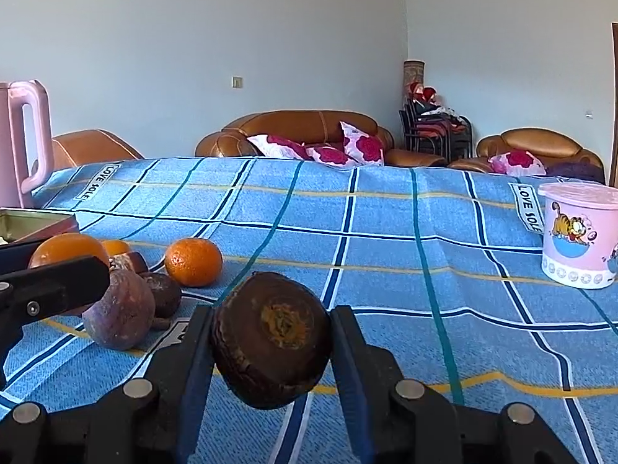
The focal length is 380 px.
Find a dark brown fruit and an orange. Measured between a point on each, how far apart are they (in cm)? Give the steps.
Dark brown fruit: pixel (270, 337), depth ≈ 10.0 cm
Orange: pixel (194, 261), depth ≈ 29.0 cm
Difference across the image ≈ 5.8 cm
Depth difference = 29.0 - 10.0 = 19.0 cm
Total distance = √(difference across the image² + depth difference²) = √(5.8² + 19.0²) = 19.9 cm
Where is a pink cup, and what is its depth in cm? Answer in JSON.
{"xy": [583, 216], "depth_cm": 24.3}
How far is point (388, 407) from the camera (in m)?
0.07
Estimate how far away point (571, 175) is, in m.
2.50
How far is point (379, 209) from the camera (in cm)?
43.3
